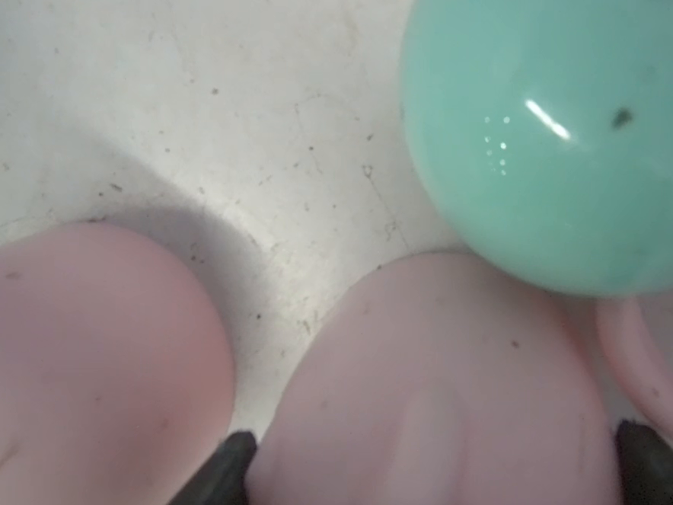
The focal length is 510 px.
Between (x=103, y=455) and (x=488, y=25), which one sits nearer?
(x=488, y=25)

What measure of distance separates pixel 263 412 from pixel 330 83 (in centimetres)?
7.5

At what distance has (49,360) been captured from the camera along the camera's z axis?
0.338ft

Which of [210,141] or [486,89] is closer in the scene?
[486,89]

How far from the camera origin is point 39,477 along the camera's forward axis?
0.327 ft

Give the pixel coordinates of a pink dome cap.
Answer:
(435, 500)

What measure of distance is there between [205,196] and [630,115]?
94mm

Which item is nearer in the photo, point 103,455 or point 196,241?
point 103,455

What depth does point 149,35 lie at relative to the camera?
11.7 centimetres

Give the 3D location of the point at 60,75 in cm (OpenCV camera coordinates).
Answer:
(-6.1, -3.8, 12.6)

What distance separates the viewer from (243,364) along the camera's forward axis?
133 millimetres

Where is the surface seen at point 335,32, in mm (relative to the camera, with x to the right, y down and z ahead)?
(0, -43, 104)

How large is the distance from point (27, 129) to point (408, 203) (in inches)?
3.54

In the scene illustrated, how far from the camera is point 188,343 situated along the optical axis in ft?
0.395

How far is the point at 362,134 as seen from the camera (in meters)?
0.109

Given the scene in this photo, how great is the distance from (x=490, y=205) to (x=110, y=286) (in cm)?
7.9

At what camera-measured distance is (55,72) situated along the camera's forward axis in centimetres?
12.6

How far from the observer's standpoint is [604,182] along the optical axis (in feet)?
0.194
